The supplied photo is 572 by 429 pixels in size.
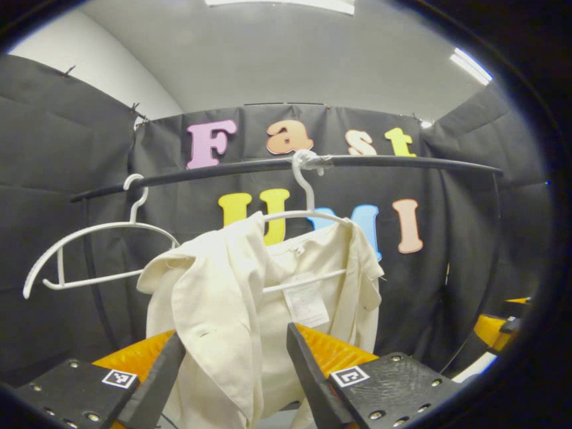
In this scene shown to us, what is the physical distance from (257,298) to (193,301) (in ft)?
0.257

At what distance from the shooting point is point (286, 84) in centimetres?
237.2

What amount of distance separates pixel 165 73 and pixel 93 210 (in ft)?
8.481

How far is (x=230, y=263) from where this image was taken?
18.1 cm

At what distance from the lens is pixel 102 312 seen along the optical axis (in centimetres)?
32.0

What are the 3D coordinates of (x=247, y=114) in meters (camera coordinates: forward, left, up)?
(1.164, 0.198, 0.703)

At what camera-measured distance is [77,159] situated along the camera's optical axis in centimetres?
60.2

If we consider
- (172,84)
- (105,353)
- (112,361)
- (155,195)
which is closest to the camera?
(112,361)

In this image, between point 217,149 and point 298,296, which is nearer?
point 298,296

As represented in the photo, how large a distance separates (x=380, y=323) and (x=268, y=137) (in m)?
1.239

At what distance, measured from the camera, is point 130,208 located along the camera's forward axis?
3.093 ft

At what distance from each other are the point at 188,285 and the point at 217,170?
22.9 centimetres

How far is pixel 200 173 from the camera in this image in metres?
0.317

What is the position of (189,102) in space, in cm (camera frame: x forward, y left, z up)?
(265.7, 137.7, 206.6)

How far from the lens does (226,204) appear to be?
3.269ft

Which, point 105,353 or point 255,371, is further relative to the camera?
point 105,353

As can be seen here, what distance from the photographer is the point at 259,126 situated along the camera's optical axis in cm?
113.5

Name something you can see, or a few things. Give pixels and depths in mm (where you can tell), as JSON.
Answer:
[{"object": "empty white hanger", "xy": [95, 247]}, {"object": "black rail", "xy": [392, 161], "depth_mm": 307}, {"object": "cream shirt", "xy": [267, 300], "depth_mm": 284}]
